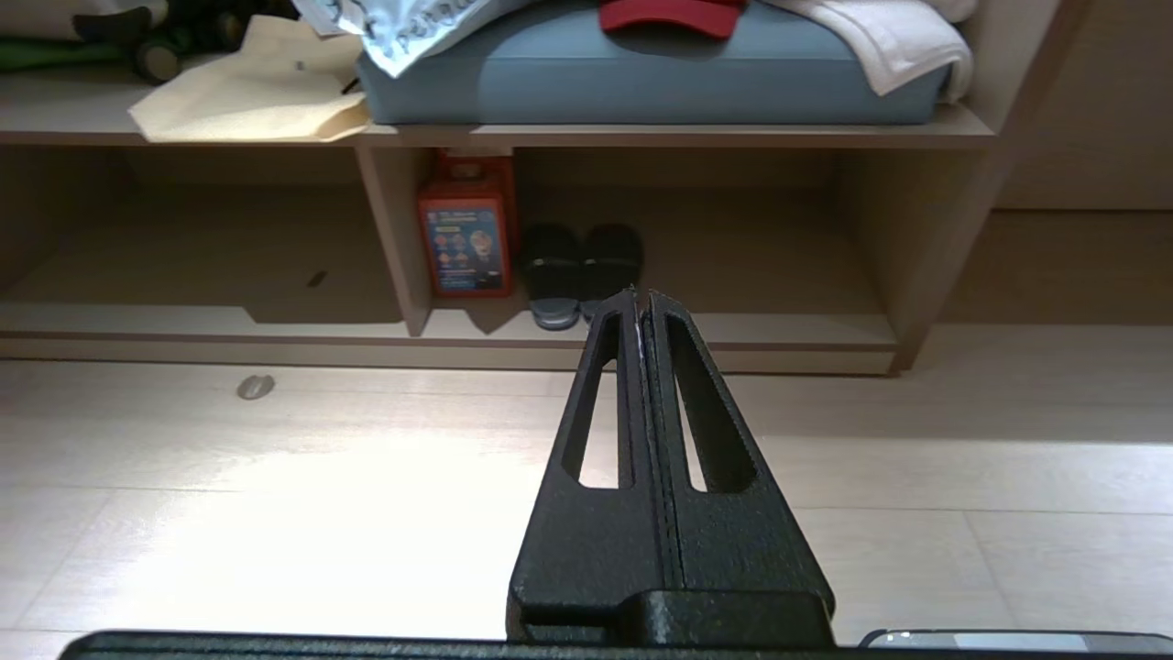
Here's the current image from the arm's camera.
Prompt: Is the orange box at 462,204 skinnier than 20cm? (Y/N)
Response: Y

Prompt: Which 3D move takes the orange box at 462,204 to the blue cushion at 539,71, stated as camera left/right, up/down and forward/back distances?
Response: 13.9cm right / 11.0cm up / 22.5cm back

